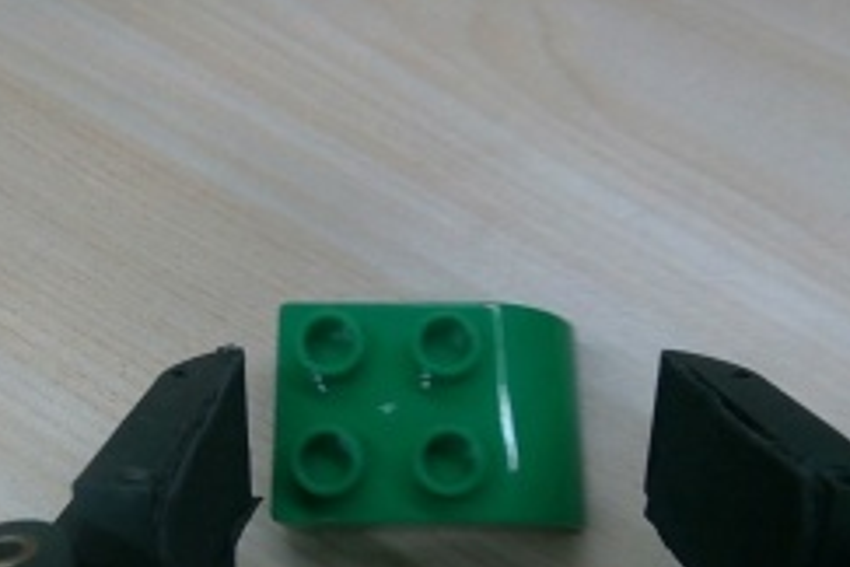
Let me know the depth of the green brick at <428, 418>. -> approximately 112 mm
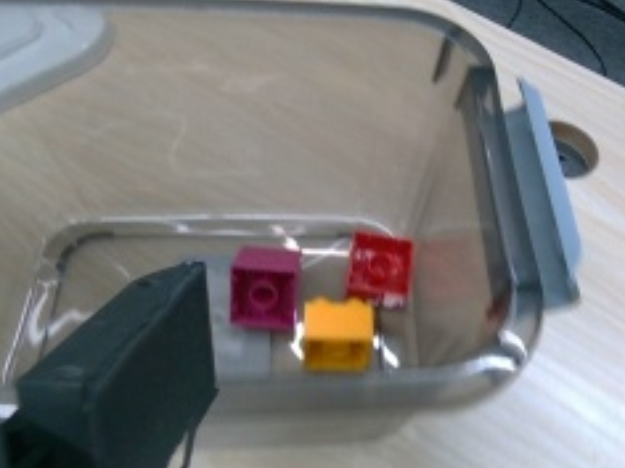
Let me know the depth of the red brick at <380, 265>. -> approximately 301 mm
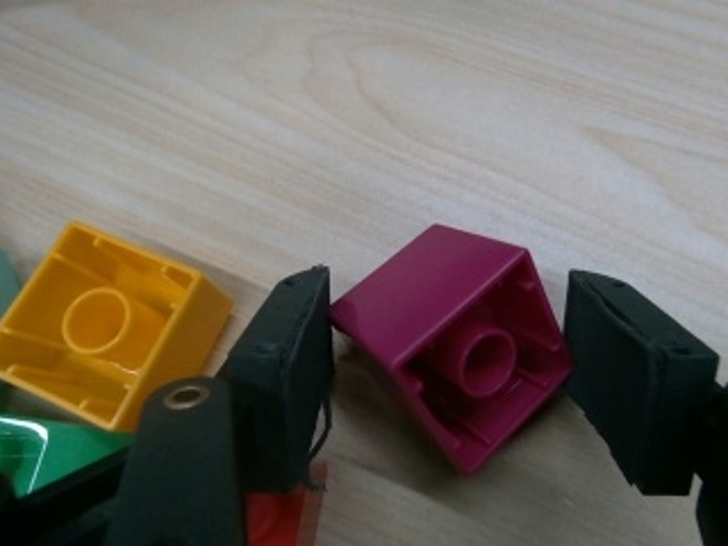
Let me know the depth of the magenta brick at <437, 283>. -> approximately 84 mm
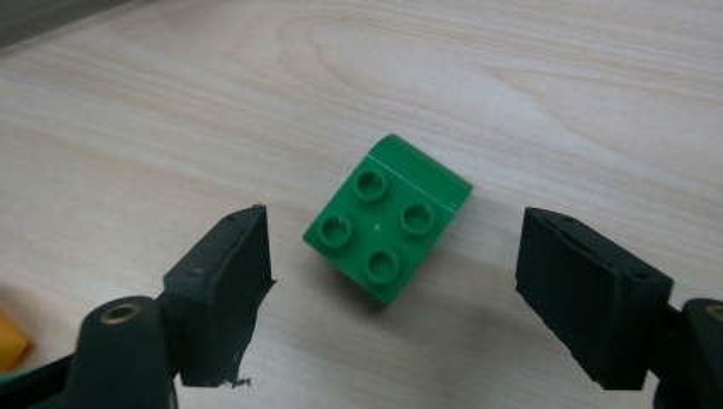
Let me know the depth of the green brick at <387, 220>. -> approximately 105 mm
